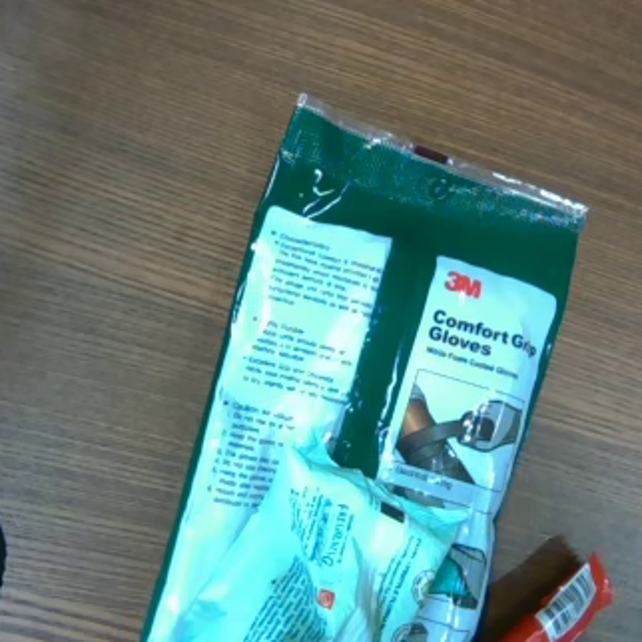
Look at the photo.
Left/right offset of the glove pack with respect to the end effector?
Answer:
right: 2.3 cm
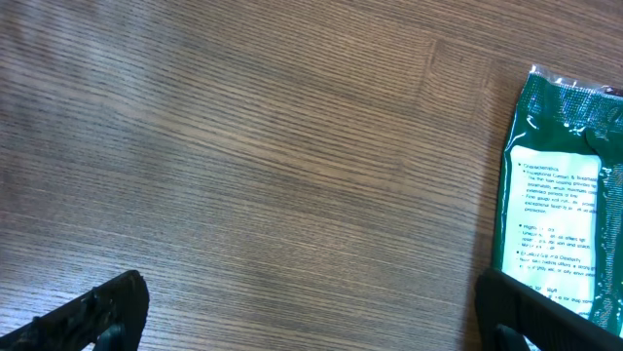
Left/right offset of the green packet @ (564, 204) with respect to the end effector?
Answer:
right: 14.5 cm
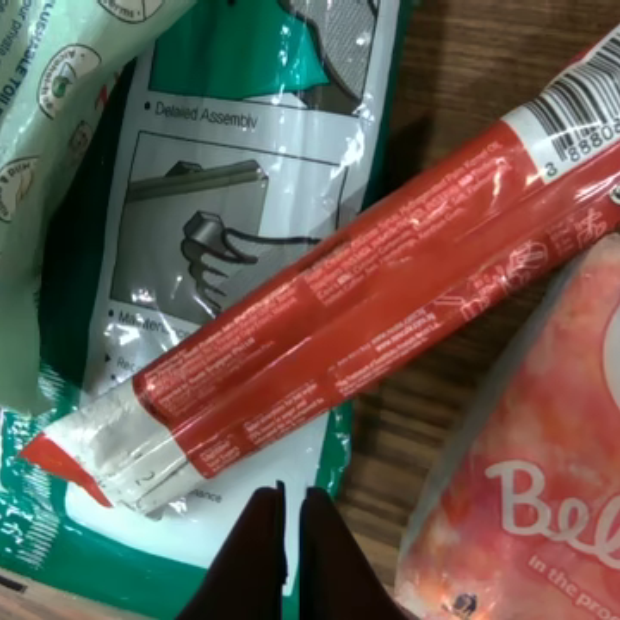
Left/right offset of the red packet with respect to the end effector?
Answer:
right: 2.6 cm
